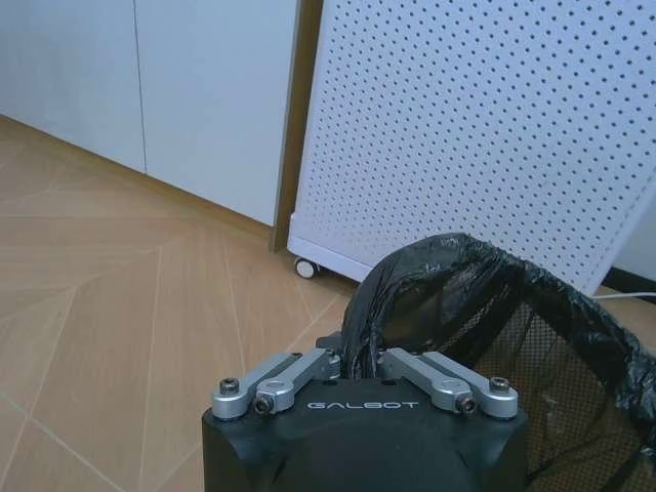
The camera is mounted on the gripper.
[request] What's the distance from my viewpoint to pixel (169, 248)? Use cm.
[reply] 90 cm.
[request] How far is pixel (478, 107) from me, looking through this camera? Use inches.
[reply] The depth is 23 in.
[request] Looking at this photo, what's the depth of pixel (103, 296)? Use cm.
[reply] About 73 cm from the camera.
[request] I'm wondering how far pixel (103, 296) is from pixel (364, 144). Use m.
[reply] Looks like 0.54 m.
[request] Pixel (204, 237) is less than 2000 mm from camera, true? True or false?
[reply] true
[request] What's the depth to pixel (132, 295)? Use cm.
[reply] I'd estimate 75 cm.
